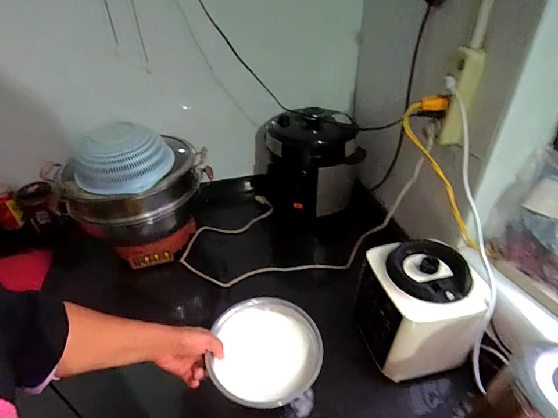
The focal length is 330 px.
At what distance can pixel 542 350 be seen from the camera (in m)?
0.417

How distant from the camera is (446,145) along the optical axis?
0.653m

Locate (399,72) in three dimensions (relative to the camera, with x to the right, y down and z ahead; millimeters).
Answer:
(411, -469, 1133)

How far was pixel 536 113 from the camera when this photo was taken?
21.59 inches

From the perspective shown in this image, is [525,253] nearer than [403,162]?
Yes

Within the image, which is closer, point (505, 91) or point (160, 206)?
point (505, 91)

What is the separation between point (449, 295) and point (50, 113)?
3.436ft

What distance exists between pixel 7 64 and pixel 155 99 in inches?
17.73

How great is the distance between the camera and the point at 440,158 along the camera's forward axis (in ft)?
2.223

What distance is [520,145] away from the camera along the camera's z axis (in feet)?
1.920

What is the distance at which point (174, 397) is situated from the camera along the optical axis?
116.8 cm

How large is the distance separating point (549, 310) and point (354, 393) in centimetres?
37.1

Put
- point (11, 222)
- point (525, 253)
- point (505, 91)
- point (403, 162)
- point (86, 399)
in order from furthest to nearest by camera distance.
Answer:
point (86, 399) → point (11, 222) → point (403, 162) → point (525, 253) → point (505, 91)

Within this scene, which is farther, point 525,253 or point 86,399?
point 86,399

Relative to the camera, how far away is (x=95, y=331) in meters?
0.479

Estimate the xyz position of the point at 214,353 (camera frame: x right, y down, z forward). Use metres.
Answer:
(-0.116, 0.261, 0.599)

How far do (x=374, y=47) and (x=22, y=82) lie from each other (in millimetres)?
973

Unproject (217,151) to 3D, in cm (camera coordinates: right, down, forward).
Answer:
(-23.4, -21.9, 125.0)

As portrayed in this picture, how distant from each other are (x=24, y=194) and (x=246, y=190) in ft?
2.134

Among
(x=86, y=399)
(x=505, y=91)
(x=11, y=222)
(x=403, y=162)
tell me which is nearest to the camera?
(x=505, y=91)

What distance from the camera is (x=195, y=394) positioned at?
1.174 m

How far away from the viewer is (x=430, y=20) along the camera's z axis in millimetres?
718

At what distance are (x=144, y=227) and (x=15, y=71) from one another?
0.532 m
